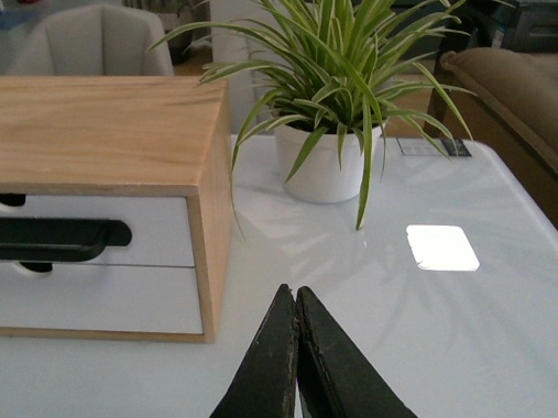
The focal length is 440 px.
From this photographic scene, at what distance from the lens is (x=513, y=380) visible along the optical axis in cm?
47.3

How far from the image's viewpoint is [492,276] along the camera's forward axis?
600mm

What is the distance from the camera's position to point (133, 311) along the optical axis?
0.450 metres

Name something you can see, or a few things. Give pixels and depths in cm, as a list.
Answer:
- drawer (157,227): 38.4 cm

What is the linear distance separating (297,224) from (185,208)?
1.063 feet

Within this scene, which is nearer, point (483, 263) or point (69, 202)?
point (69, 202)

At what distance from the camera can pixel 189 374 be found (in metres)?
0.456

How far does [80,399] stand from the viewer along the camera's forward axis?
16.90 inches

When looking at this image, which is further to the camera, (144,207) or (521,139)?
(521,139)

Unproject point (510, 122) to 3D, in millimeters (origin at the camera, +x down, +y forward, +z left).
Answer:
(-250, 1285, -666)

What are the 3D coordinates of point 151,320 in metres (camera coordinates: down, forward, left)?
(0.118, 0.459, 0.135)

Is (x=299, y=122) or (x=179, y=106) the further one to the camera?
(x=299, y=122)

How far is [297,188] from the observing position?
2.311 ft

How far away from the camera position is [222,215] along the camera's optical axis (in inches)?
20.65

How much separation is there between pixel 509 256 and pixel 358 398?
650 millimetres

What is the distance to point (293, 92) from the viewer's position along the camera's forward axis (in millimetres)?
614

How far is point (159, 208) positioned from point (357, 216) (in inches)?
13.31

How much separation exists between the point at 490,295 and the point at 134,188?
18.16 inches
